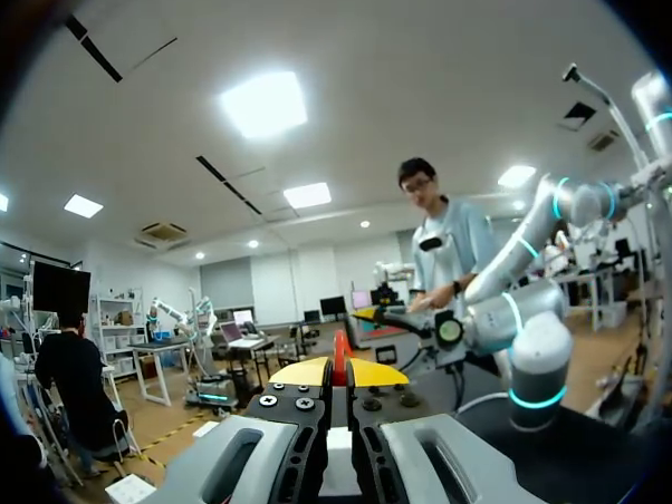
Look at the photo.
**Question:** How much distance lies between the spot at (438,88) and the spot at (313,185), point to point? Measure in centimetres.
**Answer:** 200.1 cm.

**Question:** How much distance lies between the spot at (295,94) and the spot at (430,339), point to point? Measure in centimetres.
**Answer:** 181.0 cm.

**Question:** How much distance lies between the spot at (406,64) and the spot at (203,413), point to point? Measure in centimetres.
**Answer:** 381.3 cm.

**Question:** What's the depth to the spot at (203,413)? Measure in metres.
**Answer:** 1.839 m.

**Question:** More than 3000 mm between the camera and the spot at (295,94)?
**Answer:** No.

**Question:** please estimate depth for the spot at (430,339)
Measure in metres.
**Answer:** 0.344 m.

